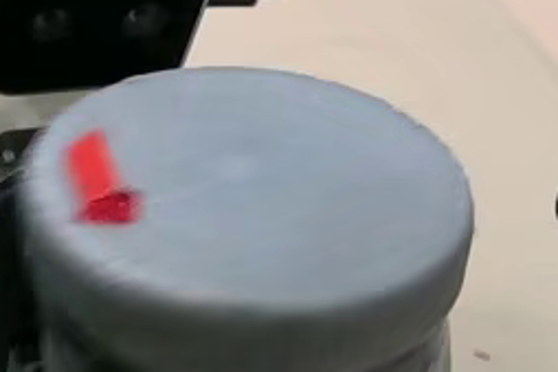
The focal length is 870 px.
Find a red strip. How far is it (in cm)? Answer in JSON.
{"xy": [104, 201], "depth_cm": 8.3}
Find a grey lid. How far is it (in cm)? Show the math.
Pixel: (295, 245)
Edges: (19, 207), (469, 237)
Size in pixels = sqrt((469 - 19)**2 + (237 - 207)**2) = 451 px
Physical size ~ 4.4 cm
Depth = focal length * physical size / size in pixels = 870 * 4.4 / 451 = 8.5 cm
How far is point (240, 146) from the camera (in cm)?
9.4
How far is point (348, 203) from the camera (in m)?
0.087
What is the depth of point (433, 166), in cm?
9.5
